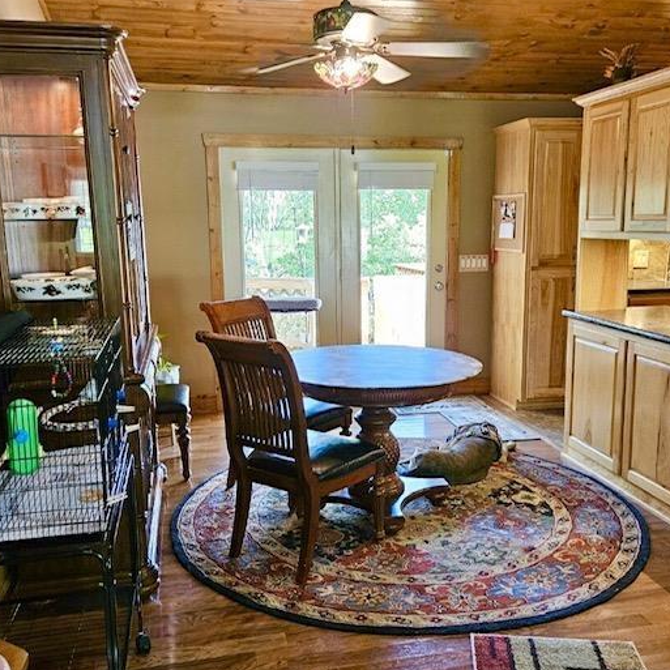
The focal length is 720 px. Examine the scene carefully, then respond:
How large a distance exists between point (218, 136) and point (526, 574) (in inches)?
151

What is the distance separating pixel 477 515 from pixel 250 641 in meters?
1.43

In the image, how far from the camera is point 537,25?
183 inches

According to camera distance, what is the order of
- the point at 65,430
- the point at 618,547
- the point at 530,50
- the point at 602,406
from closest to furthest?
1. the point at 65,430
2. the point at 618,547
3. the point at 602,406
4. the point at 530,50

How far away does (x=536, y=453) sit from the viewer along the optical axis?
4.49 meters

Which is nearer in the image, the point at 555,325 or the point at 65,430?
the point at 65,430

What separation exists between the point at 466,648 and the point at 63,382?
1.68m

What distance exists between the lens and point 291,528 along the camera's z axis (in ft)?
11.3

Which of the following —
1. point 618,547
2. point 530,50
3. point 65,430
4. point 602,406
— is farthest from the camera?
point 530,50

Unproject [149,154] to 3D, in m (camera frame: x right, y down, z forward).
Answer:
(-1.36, -1.33, 5.35)

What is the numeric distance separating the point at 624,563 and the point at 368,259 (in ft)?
11.0

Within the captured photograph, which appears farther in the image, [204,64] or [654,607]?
[204,64]

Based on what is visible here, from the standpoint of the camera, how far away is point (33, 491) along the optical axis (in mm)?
2041

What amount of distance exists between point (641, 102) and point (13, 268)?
3.08 m

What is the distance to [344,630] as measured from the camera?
259 cm

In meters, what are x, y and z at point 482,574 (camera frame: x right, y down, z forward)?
(0.62, 1.00, 2.96)

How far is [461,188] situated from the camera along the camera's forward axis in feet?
19.2

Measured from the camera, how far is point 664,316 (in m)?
3.95

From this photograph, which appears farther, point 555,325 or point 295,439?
point 555,325

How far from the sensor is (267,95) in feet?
17.8

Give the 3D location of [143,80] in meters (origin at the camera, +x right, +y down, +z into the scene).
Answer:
(-1.38, -1.83, 5.24)

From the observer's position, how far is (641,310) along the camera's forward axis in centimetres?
420

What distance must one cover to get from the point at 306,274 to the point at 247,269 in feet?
1.53
